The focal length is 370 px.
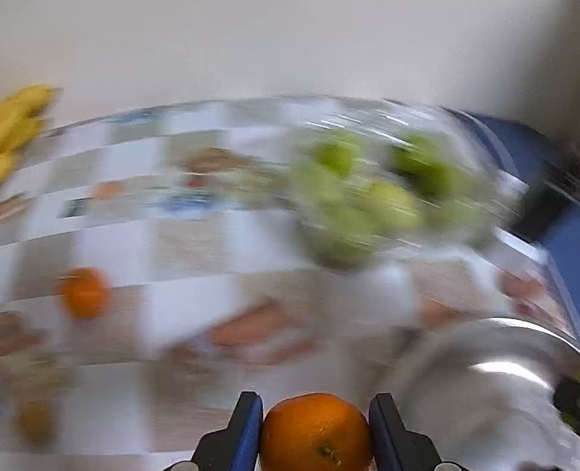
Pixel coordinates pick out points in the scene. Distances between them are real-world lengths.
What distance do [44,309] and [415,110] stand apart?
0.458m

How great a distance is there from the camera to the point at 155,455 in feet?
0.584

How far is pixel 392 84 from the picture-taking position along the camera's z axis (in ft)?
1.442

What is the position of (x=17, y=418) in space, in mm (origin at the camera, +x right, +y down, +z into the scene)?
(-177, 104, 163)

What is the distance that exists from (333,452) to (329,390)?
0.131 metres

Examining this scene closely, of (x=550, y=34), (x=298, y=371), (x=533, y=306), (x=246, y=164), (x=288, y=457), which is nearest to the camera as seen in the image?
(x=288, y=457)

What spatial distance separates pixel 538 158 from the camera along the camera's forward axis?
1.416ft

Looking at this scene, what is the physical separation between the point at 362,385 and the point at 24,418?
0.734 ft

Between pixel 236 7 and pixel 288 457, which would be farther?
pixel 236 7

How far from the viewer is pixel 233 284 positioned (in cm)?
25.8

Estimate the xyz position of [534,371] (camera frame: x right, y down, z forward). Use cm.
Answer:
(18.8, 9.7, 22.0)

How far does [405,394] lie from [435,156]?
229 millimetres

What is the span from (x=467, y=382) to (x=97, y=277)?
0.268 metres

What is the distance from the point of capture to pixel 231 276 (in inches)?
10.32

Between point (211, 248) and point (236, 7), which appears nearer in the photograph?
point (211, 248)

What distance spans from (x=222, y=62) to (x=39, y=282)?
30.1 centimetres

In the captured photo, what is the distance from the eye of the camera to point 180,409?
0.198 metres

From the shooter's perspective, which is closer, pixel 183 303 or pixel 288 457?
pixel 288 457

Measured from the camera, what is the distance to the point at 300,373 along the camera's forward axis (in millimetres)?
219

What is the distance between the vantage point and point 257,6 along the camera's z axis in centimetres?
34.9

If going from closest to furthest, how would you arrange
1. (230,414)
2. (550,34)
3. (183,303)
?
1. (230,414)
2. (183,303)
3. (550,34)

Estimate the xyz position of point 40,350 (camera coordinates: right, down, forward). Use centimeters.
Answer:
(-18.4, 7.3, 21.3)

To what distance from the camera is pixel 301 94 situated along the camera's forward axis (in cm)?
43.5
